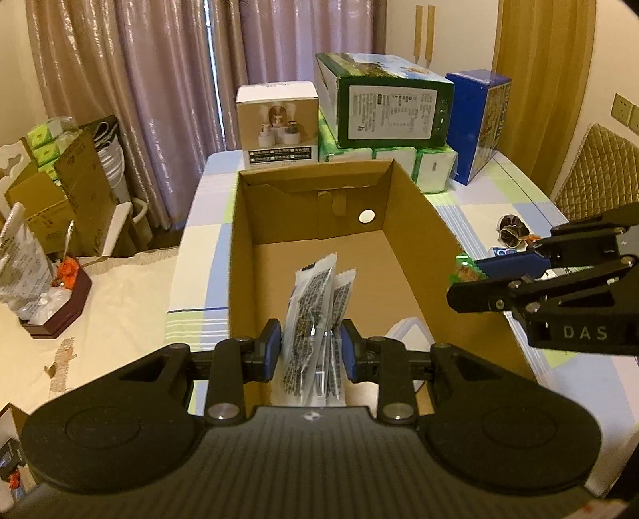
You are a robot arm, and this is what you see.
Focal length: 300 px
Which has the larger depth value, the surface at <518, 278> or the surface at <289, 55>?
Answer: The surface at <289, 55>, it's more distant.
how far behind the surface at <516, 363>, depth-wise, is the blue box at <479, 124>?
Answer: My estimate is 29.9 centimeters.
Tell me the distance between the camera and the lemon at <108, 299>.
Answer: I don't see the lemon anywhere in the frame.
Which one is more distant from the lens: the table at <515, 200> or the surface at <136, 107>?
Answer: The surface at <136, 107> sits farther back.
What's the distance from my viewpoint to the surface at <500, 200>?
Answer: 55.1 centimeters from the camera.
